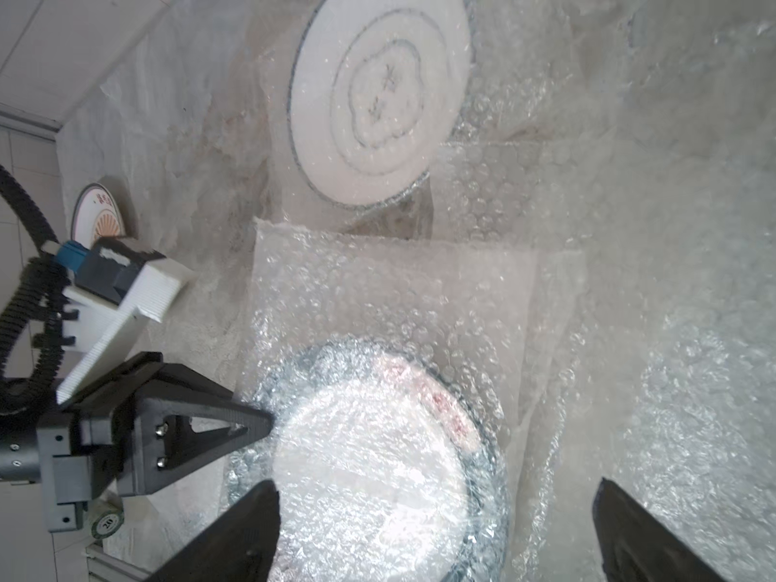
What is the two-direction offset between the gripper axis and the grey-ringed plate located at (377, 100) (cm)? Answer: Left by 5.3 cm / up by 10.5 cm.
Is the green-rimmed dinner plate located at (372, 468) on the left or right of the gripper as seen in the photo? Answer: Left.
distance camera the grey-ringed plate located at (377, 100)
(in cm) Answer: 28.0 cm.
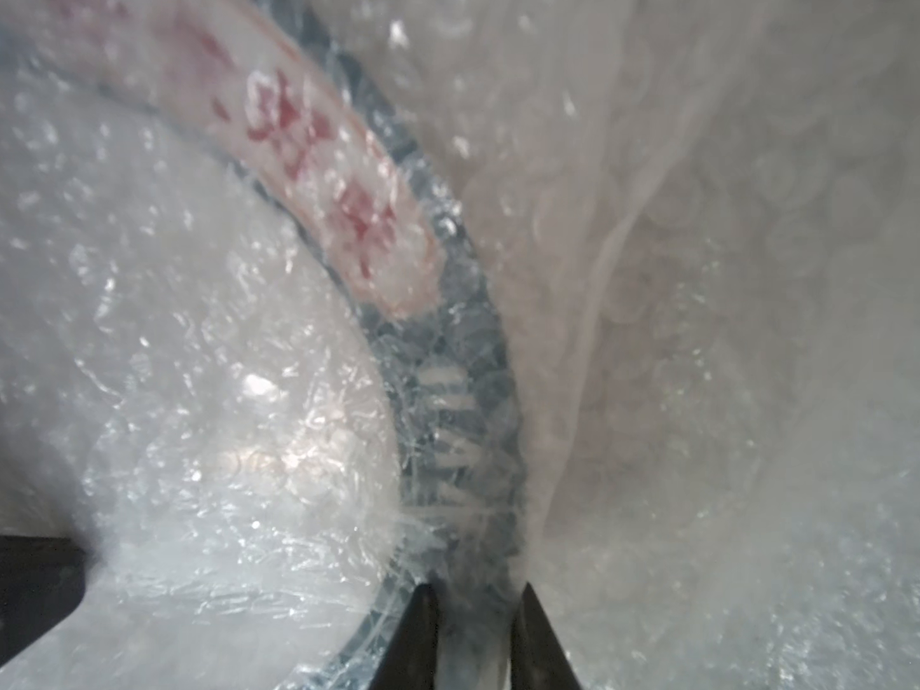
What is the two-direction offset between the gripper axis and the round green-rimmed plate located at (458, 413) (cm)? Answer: Left by 0.5 cm / up by 3.1 cm.
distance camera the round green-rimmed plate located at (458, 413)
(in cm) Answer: 9.8 cm.
